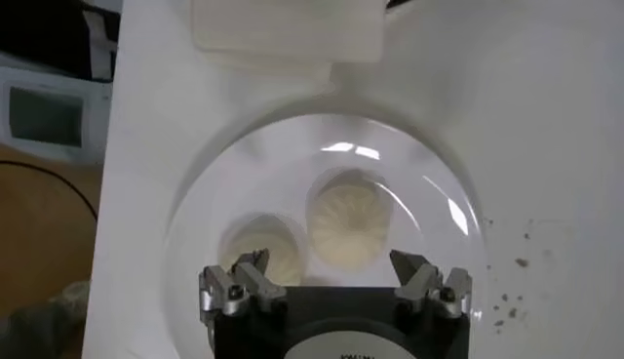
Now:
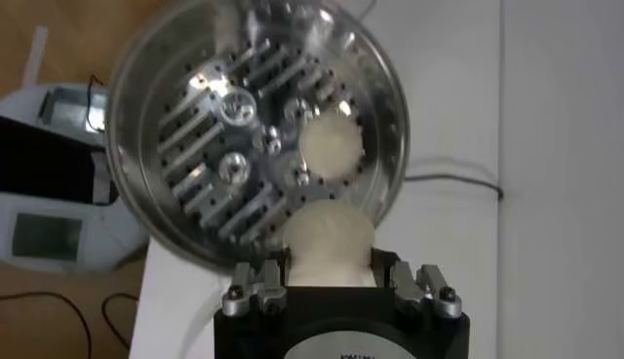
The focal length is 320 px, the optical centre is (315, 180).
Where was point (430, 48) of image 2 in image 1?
out of view
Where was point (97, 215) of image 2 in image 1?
[99, 93]
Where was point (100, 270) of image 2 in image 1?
hidden
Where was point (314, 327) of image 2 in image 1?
on the gripper
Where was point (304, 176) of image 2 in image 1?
out of view
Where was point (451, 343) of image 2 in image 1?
on the gripper
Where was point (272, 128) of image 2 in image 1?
out of view
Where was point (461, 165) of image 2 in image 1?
out of view
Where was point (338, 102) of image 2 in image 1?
out of view
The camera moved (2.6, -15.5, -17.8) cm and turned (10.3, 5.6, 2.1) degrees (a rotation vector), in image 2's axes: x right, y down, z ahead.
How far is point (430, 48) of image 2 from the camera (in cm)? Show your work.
In image 1: out of view, so can't triangulate
Depth ~ 60.2 cm
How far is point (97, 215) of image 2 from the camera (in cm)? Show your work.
In image 1: (99, 93)
Lens distortion: small
With the camera's turn undone = (99, 93) rotated by (-10.3, -5.6, -2.1) degrees = (56, 157)
Parallax in y = 157 - 215 = -58 px
Pixels from centre = 157 - 180 = -23 px
Depth = (focal length * move down - pixels from centre * move ahead) / parallax = (320 * (-15.5) - (-23) * (-17.8)) / (-58) = (-4960 - 409.4) / (-58) = -5369.4 / (-58) = 92.6 cm
